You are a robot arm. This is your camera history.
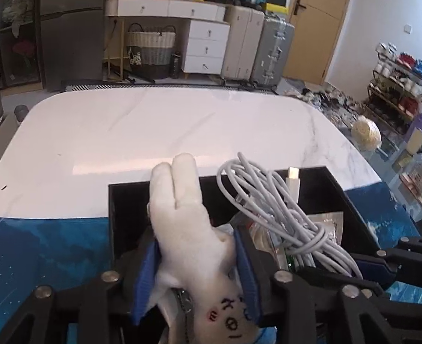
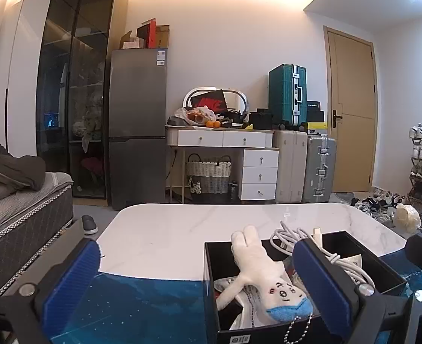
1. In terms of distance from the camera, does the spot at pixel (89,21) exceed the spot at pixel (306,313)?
yep
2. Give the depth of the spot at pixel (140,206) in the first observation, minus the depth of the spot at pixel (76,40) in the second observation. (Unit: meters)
-1.46
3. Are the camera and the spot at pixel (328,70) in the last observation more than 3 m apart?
nope
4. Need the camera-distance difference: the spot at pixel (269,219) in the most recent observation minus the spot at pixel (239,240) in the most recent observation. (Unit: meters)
0.25
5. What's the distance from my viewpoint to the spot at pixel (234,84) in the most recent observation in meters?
2.22
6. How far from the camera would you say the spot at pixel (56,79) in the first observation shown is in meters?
1.37
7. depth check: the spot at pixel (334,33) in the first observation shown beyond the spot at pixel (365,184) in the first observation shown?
yep
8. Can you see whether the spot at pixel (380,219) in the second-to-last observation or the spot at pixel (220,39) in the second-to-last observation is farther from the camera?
spot at pixel (220,39) in the second-to-last observation
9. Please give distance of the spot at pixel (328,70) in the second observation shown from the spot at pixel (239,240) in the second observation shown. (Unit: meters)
2.82
